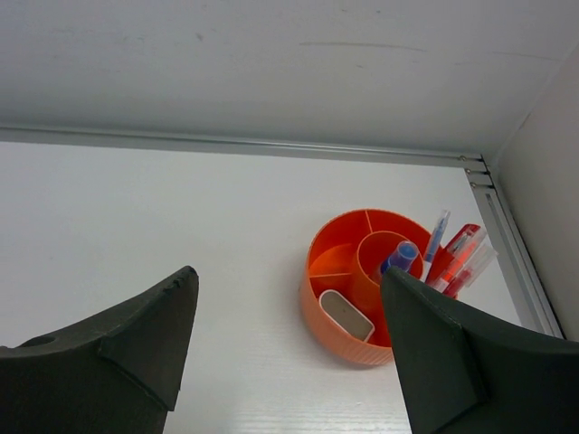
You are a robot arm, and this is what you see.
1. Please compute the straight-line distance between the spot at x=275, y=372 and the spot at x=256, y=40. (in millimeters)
Somewhere around 408 mm.
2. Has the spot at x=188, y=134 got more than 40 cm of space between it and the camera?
yes
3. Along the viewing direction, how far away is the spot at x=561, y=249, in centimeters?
About 49.0 cm from the camera.
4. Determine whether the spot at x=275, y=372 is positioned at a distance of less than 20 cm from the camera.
no
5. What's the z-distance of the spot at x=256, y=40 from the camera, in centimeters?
46.6 cm, roughly.
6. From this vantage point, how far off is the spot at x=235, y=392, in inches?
The depth is 13.9 in.
